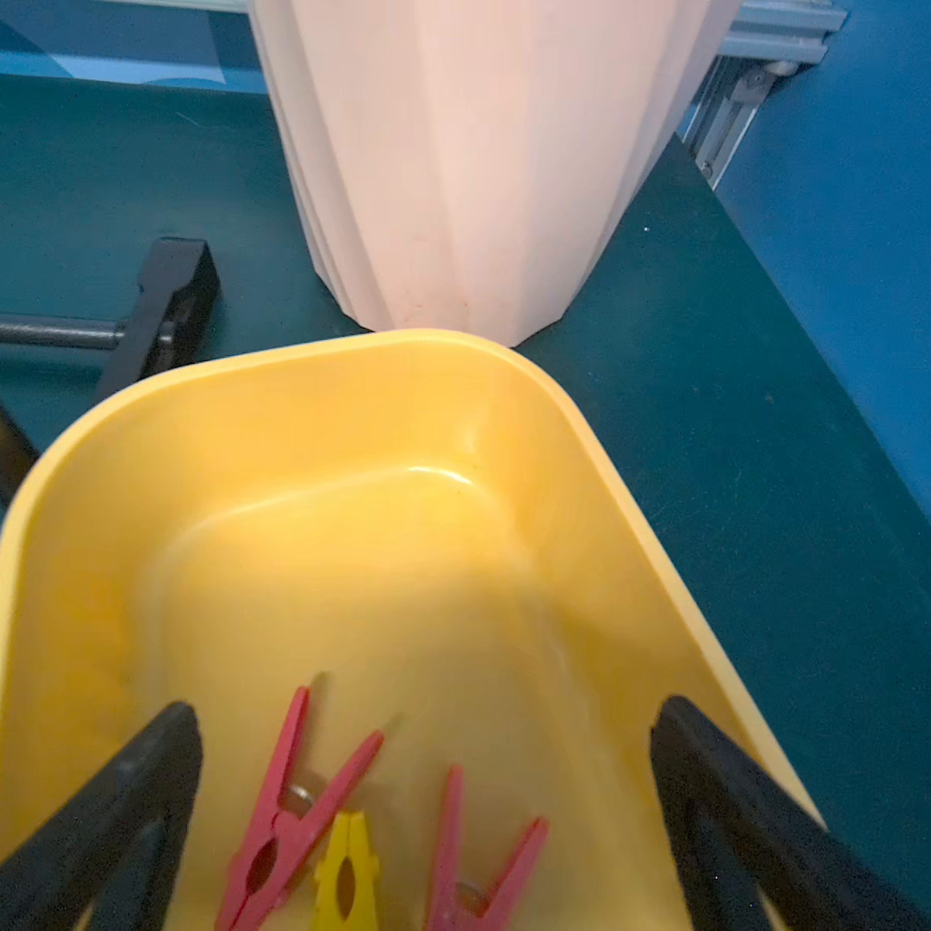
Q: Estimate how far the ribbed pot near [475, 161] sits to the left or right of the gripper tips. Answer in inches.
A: right by 0.7 in
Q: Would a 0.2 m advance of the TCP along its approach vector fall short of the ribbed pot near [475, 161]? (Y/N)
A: N
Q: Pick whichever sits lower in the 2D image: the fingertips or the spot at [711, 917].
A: the spot at [711, 917]
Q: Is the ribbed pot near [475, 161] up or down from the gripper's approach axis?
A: up
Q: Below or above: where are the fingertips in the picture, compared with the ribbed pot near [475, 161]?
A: below
